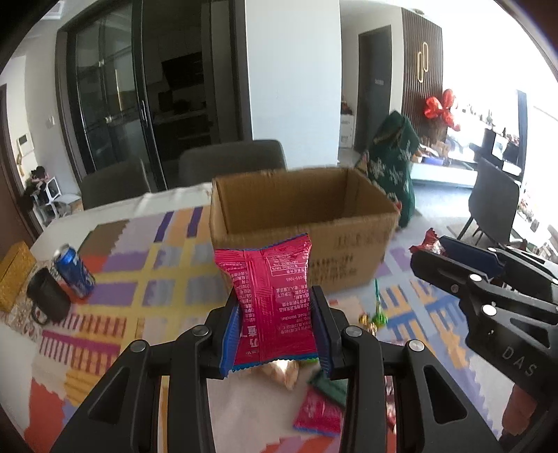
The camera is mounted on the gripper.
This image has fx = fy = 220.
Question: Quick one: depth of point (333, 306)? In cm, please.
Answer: 30.5

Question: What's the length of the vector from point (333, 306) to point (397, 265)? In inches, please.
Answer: 6.3

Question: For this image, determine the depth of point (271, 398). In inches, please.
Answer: 8.0

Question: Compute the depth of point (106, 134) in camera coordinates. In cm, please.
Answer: 113.5

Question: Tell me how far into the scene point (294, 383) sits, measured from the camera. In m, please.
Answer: 0.218

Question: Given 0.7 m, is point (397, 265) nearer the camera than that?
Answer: Yes

